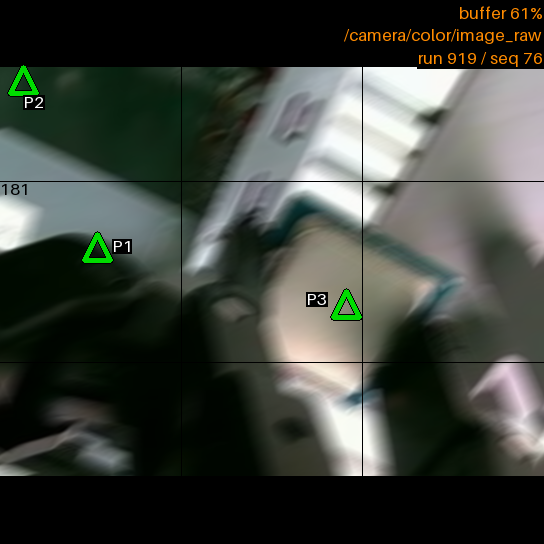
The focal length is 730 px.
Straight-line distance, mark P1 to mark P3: 2.1 in.
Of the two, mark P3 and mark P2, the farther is mark P2.
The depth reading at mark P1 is 4.5 in.
